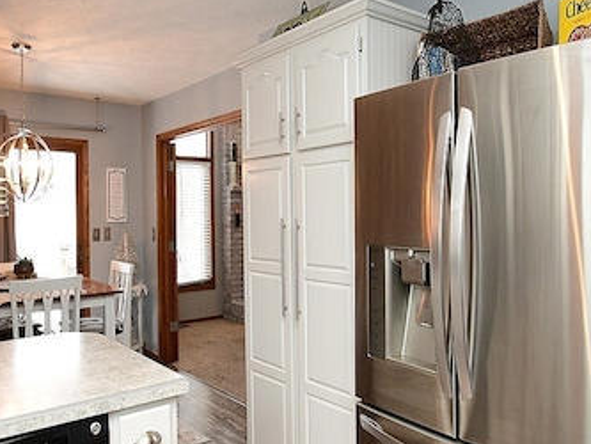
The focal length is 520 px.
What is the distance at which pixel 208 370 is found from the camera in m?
4.69

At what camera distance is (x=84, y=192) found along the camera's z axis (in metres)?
4.95

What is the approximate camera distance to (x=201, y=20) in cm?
301

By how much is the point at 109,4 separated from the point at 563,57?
2.27 m

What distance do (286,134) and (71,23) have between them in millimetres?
1537

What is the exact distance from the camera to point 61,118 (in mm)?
4784

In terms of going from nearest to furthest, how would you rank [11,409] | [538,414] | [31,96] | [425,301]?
[11,409], [538,414], [425,301], [31,96]

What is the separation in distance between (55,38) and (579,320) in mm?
3218

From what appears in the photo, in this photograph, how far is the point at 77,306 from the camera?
298 cm

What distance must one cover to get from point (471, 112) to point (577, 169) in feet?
1.06

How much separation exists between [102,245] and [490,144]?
14.2ft

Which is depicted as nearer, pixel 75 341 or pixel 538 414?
pixel 538 414

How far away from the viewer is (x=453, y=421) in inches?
62.8

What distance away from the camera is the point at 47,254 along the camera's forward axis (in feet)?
15.7

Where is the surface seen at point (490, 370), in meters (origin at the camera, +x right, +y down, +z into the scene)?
(0.54, 0.42, 1.50)

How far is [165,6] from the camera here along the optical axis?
278 centimetres

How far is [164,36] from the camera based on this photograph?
3.24m

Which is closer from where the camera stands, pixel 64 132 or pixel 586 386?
pixel 586 386

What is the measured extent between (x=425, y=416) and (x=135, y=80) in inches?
143

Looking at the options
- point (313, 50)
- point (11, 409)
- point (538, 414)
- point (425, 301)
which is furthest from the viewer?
point (313, 50)

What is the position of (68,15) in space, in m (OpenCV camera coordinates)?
(-1.29, -1.16, 2.83)

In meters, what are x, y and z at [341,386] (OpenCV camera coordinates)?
(0.19, 0.71, 2.24)

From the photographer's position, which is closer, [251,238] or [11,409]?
[11,409]
